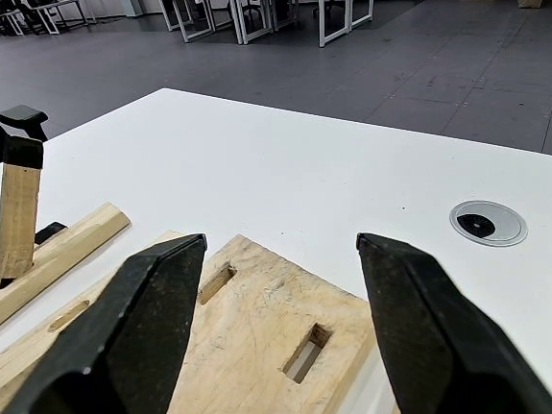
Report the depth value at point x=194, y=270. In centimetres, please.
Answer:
The depth is 9.1 centimetres.
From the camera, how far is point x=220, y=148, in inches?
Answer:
Estimated at 17.6 inches.
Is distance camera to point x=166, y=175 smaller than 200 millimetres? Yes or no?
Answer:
no
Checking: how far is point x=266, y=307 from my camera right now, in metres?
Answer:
Estimated at 0.192 metres.
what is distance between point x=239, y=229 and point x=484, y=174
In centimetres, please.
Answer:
~26.1 centimetres
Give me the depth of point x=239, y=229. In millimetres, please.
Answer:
Approximately 306 millimetres.
